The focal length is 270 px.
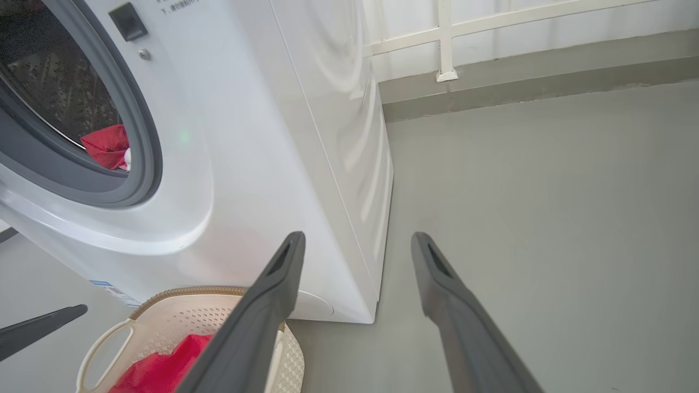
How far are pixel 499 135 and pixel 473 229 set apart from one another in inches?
15.31

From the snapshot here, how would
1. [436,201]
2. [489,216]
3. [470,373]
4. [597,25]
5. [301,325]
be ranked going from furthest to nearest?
[597,25] → [436,201] → [489,216] → [301,325] → [470,373]

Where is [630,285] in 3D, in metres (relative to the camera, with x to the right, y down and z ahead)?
(0.436, 0.103, 0.394)

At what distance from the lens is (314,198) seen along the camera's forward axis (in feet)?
0.846

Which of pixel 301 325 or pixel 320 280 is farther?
pixel 301 325

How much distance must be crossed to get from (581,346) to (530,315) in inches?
2.75

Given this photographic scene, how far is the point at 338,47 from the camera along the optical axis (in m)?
0.336

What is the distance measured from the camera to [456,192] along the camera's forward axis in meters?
0.647

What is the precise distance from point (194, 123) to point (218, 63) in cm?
7.3

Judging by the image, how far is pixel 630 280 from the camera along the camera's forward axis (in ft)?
1.310

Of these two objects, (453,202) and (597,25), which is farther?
(597,25)

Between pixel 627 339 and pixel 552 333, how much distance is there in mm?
93

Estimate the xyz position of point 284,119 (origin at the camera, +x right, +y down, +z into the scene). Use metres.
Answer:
(-0.050, -0.077, 0.207)

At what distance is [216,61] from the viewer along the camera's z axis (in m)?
0.180

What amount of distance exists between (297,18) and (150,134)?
0.179m

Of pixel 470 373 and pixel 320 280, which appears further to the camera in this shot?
pixel 320 280

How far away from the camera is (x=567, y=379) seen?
0.337 m

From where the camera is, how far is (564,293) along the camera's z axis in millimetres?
415

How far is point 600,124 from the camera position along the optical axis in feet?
2.265

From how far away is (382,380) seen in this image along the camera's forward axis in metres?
0.397

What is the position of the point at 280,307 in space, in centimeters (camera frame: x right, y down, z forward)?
(-2.1, 2.7, 8.1)

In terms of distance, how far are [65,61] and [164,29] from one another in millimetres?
545

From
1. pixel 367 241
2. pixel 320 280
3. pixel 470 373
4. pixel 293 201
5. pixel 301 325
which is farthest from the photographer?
pixel 301 325
